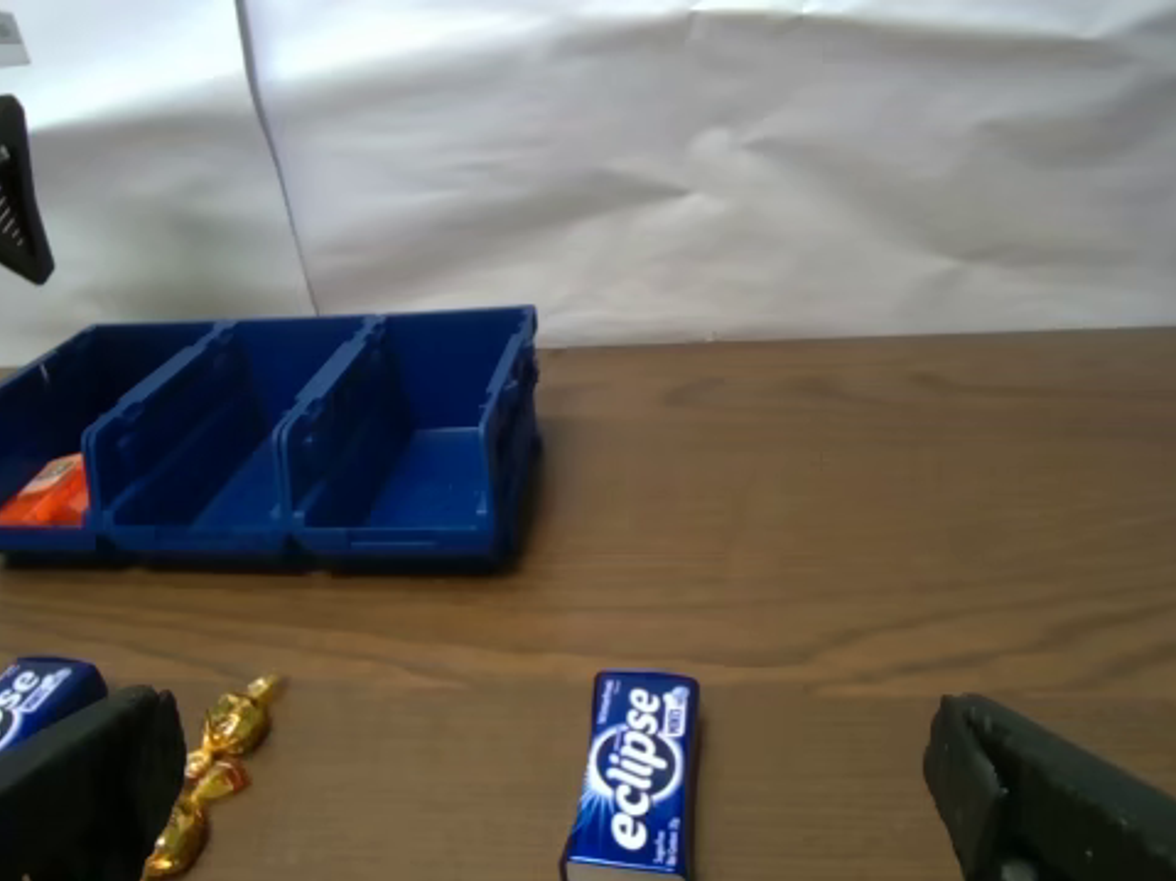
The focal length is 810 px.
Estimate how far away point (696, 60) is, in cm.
51.1
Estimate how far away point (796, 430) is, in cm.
48.9
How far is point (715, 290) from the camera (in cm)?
58.9
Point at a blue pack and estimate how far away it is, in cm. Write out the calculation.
Position in the image: (629, 838)
Edges: (584, 776), (692, 781)
Span in pixels = sqrt((692 - 584)**2 + (781 - 776)**2) = 108 px
Real span ~ 3.5 cm
Distance = focal length * real span / span in pixels = 810 * 3.5 / 108 = 26.2 cm
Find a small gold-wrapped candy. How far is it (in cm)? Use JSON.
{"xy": [236, 722], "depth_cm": 31.2}
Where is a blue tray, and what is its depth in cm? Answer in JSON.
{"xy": [281, 438], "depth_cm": 37.1}
